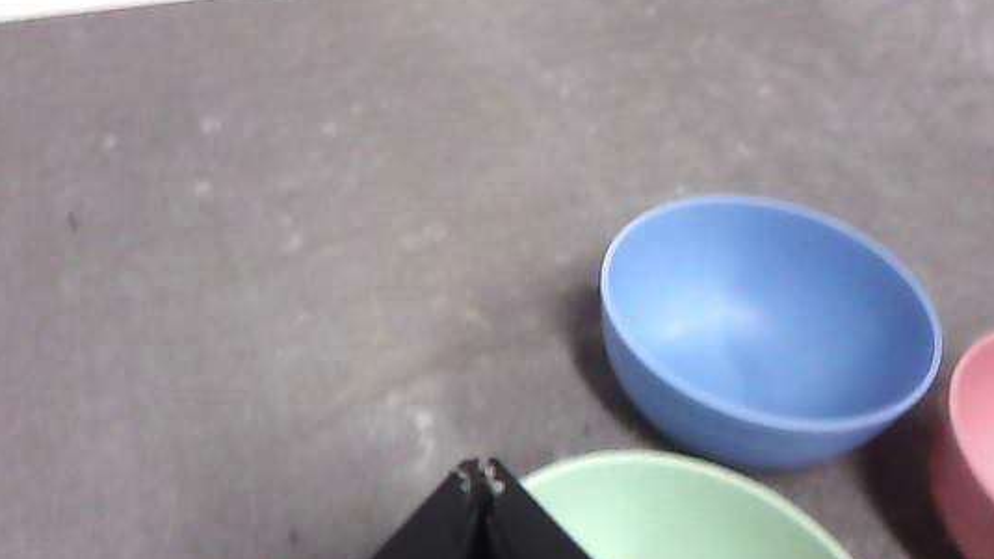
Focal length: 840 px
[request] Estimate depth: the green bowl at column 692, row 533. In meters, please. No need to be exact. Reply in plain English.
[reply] The green bowl at column 692, row 533 lies at roughly 0.33 m from the camera.
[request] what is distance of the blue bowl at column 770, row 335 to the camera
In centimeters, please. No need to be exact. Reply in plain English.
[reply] The range from the camera to the blue bowl at column 770, row 335 is 45 cm.
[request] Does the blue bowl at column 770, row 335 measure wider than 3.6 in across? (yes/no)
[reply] yes
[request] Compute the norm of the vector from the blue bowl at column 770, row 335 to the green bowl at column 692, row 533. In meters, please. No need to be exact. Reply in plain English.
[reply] The blue bowl at column 770, row 335 and the green bowl at column 692, row 533 sit about 0.16 m from each other.
